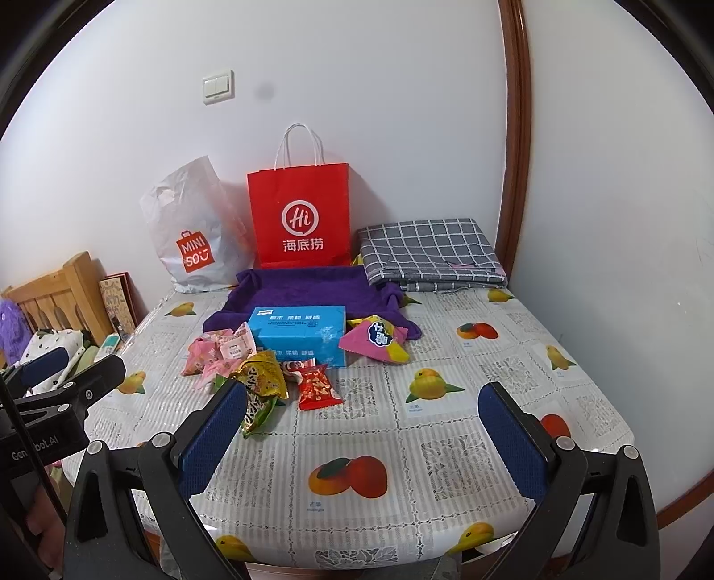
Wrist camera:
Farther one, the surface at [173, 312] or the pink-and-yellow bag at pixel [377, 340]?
surface at [173, 312]
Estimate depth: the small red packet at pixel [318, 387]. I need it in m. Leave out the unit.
0.335
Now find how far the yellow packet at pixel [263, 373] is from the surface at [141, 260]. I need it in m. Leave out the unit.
0.752
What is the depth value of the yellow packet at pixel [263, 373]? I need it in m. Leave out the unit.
0.310
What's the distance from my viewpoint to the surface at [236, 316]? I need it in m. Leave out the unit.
0.456
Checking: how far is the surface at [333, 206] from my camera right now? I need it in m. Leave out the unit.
0.577
